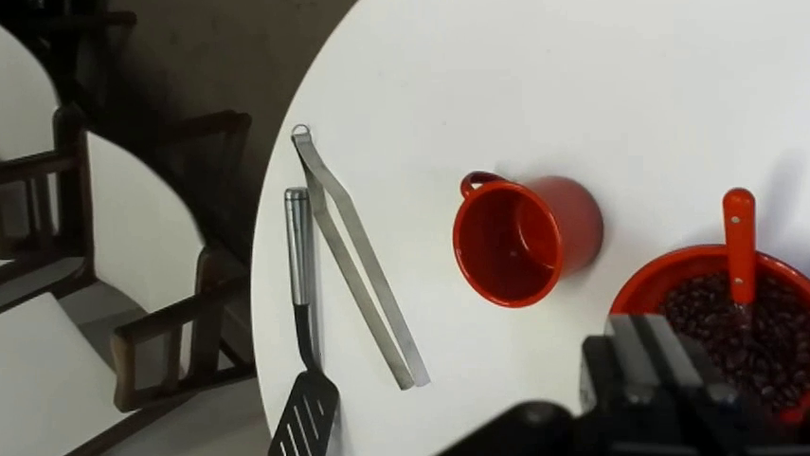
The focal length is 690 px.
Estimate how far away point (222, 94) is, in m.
2.064
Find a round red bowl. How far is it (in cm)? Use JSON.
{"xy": [693, 262], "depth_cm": 48.4}
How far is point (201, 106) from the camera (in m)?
2.130
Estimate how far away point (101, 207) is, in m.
1.648
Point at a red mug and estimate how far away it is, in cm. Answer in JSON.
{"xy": [530, 226], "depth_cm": 57.0}
